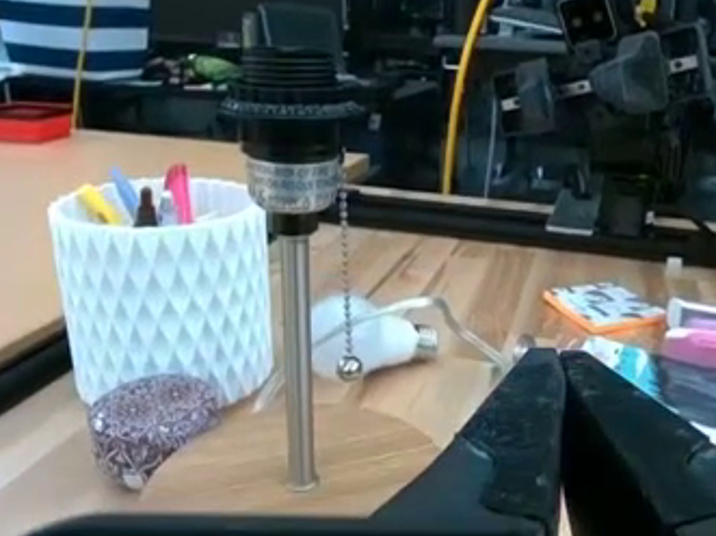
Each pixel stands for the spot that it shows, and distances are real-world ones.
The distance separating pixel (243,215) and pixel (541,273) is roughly 35.8 cm.
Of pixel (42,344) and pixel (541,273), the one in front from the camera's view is pixel (42,344).
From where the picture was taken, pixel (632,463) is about 6.4 cm away.
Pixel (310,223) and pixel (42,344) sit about 31.1 cm from each other.
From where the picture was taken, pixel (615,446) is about 6.8 cm away.
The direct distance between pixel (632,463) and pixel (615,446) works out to 0.4 cm.
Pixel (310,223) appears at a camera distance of 27.8 cm.
